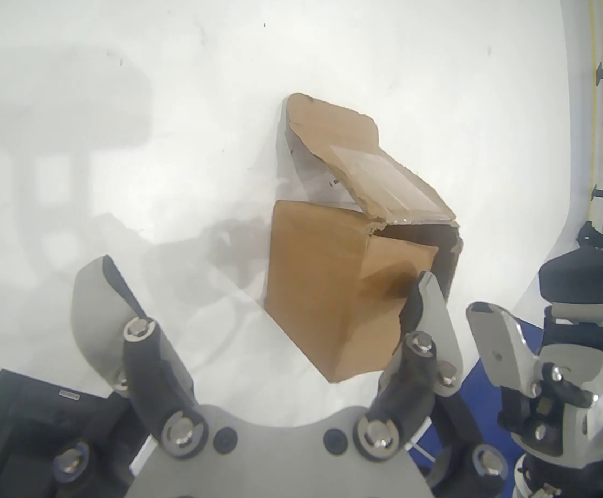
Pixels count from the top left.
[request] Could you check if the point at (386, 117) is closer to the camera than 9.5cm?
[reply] Nope.
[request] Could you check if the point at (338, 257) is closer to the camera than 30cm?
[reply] Yep.
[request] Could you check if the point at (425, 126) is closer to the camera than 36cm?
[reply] Yep.
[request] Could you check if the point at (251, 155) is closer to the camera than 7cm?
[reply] Nope.
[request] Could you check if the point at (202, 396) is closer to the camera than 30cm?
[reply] Yep.
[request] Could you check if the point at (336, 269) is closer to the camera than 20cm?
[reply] Yep.
